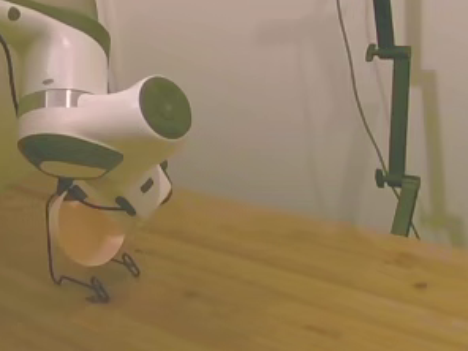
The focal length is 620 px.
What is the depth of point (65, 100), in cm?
62.1
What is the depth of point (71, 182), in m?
0.852
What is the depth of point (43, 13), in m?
0.645
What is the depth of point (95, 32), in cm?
67.2
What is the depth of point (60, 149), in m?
0.612
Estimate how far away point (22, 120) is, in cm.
62.9
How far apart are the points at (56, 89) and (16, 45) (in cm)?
7.8
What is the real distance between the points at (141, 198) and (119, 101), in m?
0.173
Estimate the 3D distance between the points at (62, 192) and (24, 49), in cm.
29.4
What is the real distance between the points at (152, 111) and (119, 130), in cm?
3.8
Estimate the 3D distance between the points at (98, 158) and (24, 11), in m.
0.166
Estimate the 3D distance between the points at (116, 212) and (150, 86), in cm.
24.0
